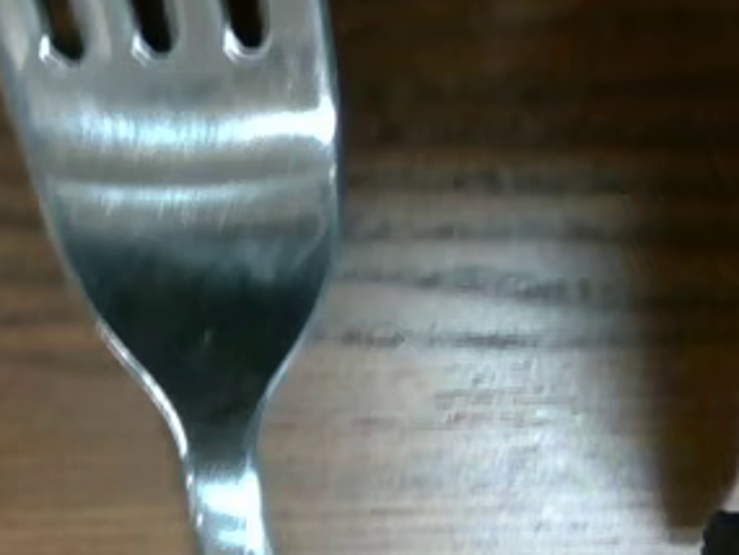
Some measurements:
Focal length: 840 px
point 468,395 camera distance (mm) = 90
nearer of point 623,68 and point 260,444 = point 623,68
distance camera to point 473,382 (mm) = 89
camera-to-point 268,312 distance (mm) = 80
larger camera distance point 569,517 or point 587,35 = point 569,517
